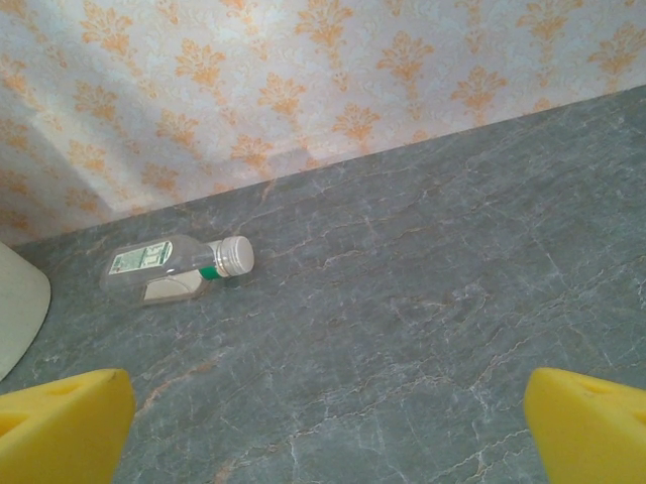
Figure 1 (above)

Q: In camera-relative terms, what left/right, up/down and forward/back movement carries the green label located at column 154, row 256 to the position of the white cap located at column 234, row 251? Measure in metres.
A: right by 0.088 metres; up by 0.006 metres; back by 0.014 metres
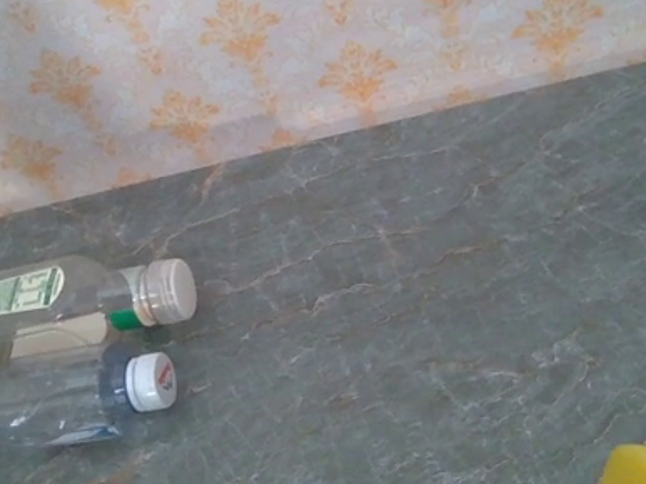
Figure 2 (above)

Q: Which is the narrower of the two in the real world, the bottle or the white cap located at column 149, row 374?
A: the white cap
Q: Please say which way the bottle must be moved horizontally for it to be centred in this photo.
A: right
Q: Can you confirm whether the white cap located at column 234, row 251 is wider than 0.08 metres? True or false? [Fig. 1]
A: false
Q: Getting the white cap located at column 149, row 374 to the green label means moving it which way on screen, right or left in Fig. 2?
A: left
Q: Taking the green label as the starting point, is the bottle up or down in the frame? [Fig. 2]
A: down
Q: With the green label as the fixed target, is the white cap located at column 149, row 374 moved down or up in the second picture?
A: up
